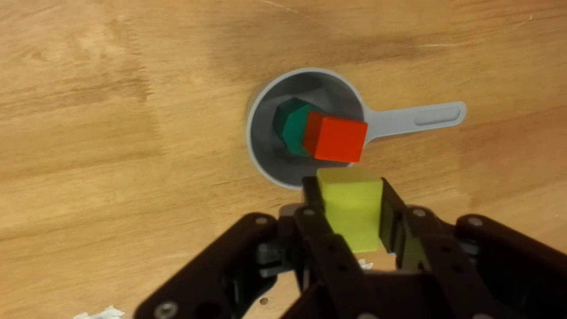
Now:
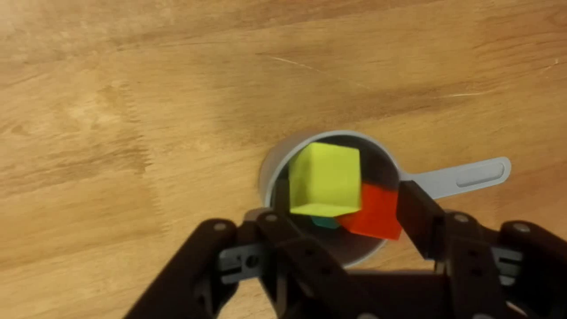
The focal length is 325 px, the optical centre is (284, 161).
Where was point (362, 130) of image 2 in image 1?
[340, 73]
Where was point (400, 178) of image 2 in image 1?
[365, 114]
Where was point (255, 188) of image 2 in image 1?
[242, 121]
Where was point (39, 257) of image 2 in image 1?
[58, 168]
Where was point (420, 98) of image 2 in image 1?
[396, 46]
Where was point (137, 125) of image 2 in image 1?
[140, 57]
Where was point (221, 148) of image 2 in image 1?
[213, 83]
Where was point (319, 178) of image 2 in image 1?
moved
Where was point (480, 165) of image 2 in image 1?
[439, 107]
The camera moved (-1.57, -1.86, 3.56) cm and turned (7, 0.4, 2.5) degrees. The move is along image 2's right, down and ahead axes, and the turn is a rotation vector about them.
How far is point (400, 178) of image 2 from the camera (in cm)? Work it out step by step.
In image 1: (365, 114)
Lens distortion: small
Corrected for the turn = (365, 114) rotated by (-7, -0.4, -2.5) degrees = (361, 151)
Parallax in x = 361 - 400 = -39 px
Pixels from centre = 361 - 284 = 77 px
Depth = (focal length × move right - pixels from centre × move ahead) / parallax = (325 × (-1.57) - 77 × 3.56) / (-39) = (-510.25 - 274.12) / (-39) = -784.37 / (-39) = 20.1 cm
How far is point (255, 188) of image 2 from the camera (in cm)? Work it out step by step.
In image 1: (242, 121)
Lens distortion: small
Corrected for the turn = (242, 121) rotated by (-7, -0.4, -2.5) degrees = (239, 163)
Parallax in y = 163 - 188 = -25 px
Pixels from centre = 163 - 161 = 2 px
Depth = (focal length × move down - pixels from centre × move ahead) / parallax = (325 × (-1.86) - 2 × 3.56) / (-25) = (-604.5 - 7.12) / (-25) = -611.62 / (-25) = 24.5 cm
